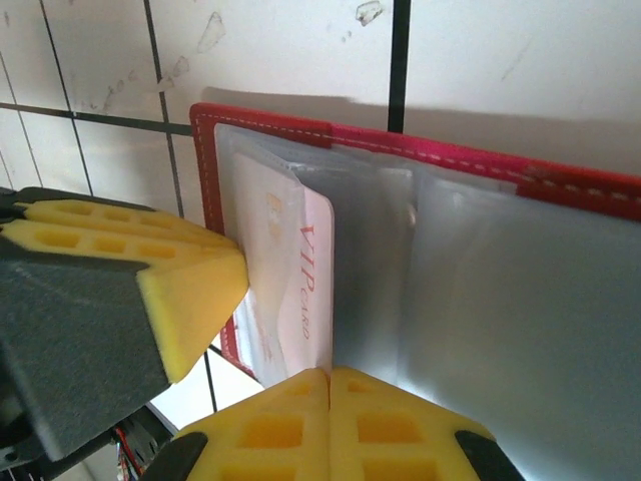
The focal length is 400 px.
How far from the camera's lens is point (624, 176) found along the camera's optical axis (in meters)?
0.06

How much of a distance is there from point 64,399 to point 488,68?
0.393ft

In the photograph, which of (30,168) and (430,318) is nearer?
(430,318)

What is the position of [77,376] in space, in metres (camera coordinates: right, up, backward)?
(-0.059, -0.032, -0.096)

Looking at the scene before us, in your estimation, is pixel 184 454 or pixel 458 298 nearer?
pixel 184 454

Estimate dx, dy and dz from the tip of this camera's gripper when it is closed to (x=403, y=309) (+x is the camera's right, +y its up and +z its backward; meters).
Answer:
(0.018, 0.019, -0.001)

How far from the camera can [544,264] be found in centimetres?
7.0

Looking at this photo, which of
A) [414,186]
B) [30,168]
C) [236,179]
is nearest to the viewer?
[414,186]

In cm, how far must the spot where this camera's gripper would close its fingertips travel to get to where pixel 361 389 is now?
1.6

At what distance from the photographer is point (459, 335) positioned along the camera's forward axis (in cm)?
8.6

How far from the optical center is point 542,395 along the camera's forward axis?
77 millimetres

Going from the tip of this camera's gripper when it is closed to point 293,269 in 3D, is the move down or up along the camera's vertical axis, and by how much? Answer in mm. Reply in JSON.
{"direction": "up", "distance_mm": 28}

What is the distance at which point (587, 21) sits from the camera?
0.198ft

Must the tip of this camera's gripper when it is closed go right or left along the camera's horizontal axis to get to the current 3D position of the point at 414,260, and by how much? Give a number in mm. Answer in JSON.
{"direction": "right", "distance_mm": 19}

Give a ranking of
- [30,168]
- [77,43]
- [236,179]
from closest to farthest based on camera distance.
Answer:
[236,179] < [77,43] < [30,168]

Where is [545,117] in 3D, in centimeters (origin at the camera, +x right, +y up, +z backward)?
(3.9, 2.2, -6.8)

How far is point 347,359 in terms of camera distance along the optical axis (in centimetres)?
10.9

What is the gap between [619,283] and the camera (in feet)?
0.21

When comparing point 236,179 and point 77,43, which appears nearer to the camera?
point 236,179

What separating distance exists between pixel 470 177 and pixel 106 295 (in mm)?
84

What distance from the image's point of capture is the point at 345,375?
0.276ft

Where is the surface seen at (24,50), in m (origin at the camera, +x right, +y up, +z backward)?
(-0.170, 0.111, -0.225)

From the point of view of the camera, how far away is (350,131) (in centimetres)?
9.1

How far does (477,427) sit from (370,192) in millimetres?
51

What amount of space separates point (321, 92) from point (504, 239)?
0.06 metres

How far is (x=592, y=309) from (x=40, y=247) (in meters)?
0.12
